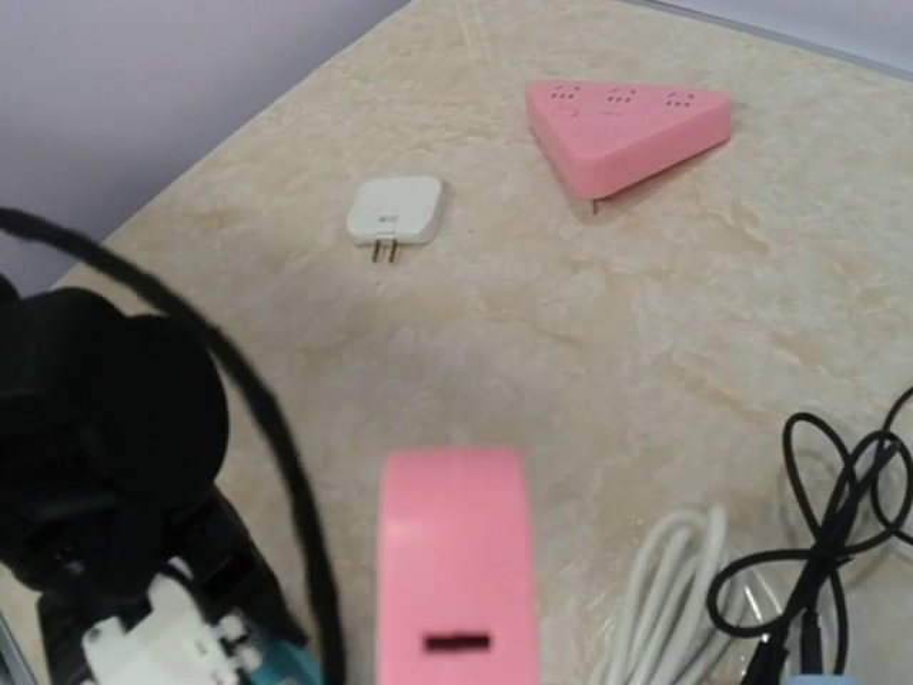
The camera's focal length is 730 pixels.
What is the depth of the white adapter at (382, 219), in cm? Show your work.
Actual size: about 6.8 cm
Edges: (347, 219), (440, 219)
Size in pixels = 440 - 347 = 93 px
Depth = focal length * actual size / size in pixels = 730 * 6.8 / 93 = 53.4 cm
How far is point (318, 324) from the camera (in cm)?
48.0
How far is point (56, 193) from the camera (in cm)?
60.4
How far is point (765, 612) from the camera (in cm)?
30.6
